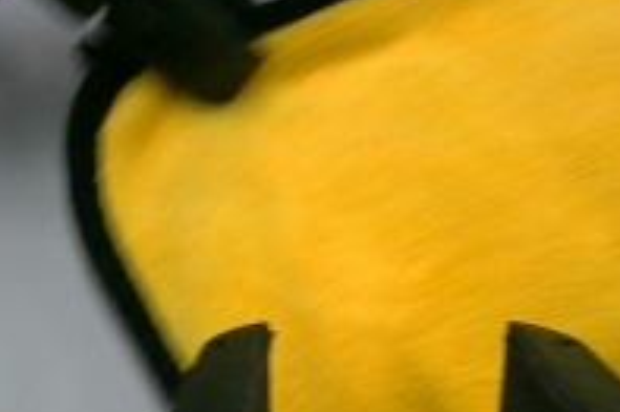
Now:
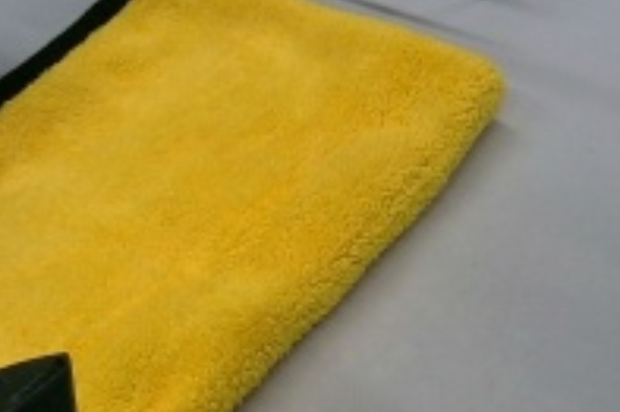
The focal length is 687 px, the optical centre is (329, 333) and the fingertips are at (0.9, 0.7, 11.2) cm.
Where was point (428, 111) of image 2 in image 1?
out of view
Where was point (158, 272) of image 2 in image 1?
[555, 226]
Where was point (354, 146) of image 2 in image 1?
out of view
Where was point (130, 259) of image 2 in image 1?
[525, 198]
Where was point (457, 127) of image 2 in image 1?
out of view
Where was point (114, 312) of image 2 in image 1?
[495, 257]
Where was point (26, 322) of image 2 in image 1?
[394, 223]
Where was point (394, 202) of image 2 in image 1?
out of view
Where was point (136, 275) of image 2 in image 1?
[529, 220]
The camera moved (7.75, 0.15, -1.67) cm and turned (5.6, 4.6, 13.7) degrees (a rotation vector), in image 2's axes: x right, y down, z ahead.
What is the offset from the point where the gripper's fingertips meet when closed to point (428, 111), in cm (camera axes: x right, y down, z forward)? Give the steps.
Match in image 1: out of view, so can't triangulate
Estimated depth ≈ 18.8 cm
Right of the camera = (x - centre x) × depth / focal length = (428 - 329) × 18.8 / 687 = 2.7 cm
Down from the camera = (y - centre y) × depth / focal length = (111 - 333) × 18.8 / 687 = -6.1 cm
Offset = (right, down, depth) - fingertips = (2.7, -6.1, 18.8) - (0.9, 0.7, 11.2) = (1.8, -6.8, 7.6) cm
Between the fingers? no
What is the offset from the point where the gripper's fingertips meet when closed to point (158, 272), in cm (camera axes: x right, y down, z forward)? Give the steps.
Match in image 1: (555, 226)
Lens distortion: small
Corrected for the turn = (555, 226) rotated by (-5.6, -4.6, -13.7) degrees = (471, 253)
Shift in x = 471 - 158 = 313 px
Pixels from centre = 471 - 329 = 142 px
Depth = (focal length × move right - pixels from centre × move ahead) / shift = (687 × 7.75 - 142 × (-1.67)) / 313 = (5324.25 - (-237.14)) / 313 = 5561.39 / 313 = 17.8 cm
Right of the camera = (x - centre x) × depth / focal length = (158 - 329) × 17.8 / 687 = -4.4 cm
Down from the camera = (y - centre y) × depth / focal length = (272 - 333) × 17.8 / 687 = -1.6 cm
Offset = (right, down, depth) - fingertips = (-4.4, -1.6, 17.8) - (0.9, 0.7, 11.2) = (-5.3, -2.3, 6.6) cm
Between the fingers? no
